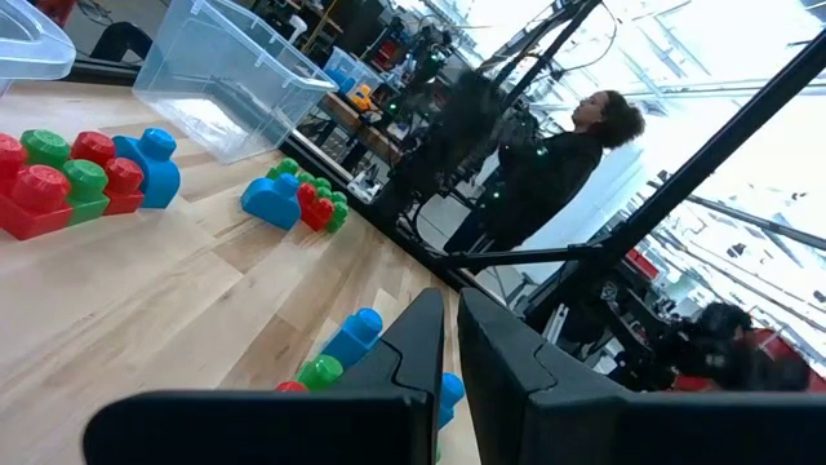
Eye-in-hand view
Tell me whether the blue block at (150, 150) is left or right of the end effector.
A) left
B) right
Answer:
A) left
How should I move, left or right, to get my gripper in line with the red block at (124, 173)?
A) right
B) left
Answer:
B) left
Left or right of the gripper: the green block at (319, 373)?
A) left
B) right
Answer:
A) left
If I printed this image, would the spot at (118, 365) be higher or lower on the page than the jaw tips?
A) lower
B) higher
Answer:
A) lower
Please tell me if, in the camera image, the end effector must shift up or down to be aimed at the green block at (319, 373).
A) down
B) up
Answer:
A) down
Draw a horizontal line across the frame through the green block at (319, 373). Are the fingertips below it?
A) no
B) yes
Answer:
A) no
